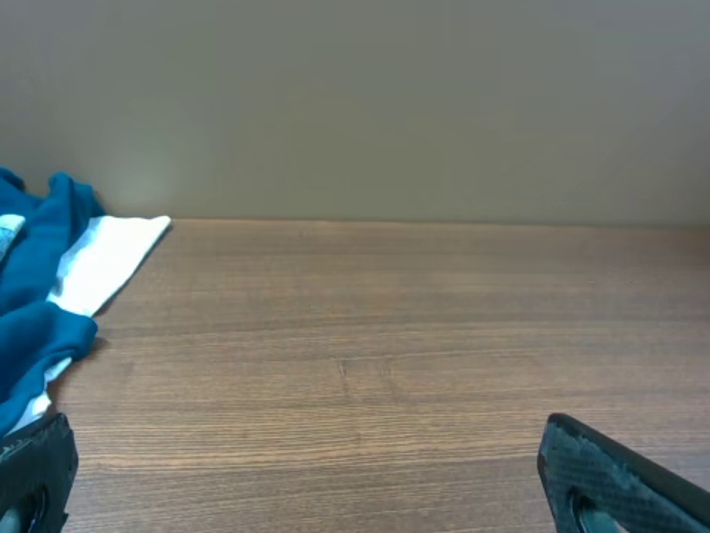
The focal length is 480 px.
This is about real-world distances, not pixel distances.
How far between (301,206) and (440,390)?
1.095ft

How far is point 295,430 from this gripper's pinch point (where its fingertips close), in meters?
0.243

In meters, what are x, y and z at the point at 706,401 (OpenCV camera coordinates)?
(0.280, 0.109, 0.407)

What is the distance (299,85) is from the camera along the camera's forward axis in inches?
21.58

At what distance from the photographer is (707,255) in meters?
0.680

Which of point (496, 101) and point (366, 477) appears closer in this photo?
point (366, 477)

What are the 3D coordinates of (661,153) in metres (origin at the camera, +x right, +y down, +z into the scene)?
(0.416, -0.154, 0.689)

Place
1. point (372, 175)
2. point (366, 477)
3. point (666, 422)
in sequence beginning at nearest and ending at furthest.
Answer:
point (366, 477) < point (666, 422) < point (372, 175)

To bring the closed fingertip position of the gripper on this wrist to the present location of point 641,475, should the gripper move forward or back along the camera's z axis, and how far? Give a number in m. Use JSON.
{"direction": "back", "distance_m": 0.023}

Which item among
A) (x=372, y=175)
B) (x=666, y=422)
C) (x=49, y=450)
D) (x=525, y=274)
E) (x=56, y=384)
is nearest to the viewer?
(x=49, y=450)

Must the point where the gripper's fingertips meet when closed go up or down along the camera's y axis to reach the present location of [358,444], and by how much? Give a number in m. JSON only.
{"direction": "down", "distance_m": 0.084}

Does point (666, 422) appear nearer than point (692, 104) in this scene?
Yes

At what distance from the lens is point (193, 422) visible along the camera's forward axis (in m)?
0.315

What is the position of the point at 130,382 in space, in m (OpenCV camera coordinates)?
(-0.166, 0.086, 0.340)

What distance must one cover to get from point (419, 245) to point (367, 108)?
176 millimetres

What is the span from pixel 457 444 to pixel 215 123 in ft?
1.415

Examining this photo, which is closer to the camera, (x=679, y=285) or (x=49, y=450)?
(x=49, y=450)

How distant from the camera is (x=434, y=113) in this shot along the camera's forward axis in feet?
1.958

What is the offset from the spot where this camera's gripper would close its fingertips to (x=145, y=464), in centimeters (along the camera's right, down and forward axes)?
(-11.9, 8.7, 18.8)

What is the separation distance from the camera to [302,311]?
1.470ft

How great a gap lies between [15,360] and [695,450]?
1.574 ft

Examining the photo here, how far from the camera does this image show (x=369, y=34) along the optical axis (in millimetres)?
535

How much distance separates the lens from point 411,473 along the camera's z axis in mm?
306

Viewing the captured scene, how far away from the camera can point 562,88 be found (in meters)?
0.612

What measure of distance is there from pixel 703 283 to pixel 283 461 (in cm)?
55.9

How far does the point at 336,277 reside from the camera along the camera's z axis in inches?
20.17

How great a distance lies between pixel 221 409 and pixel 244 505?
0.253 feet
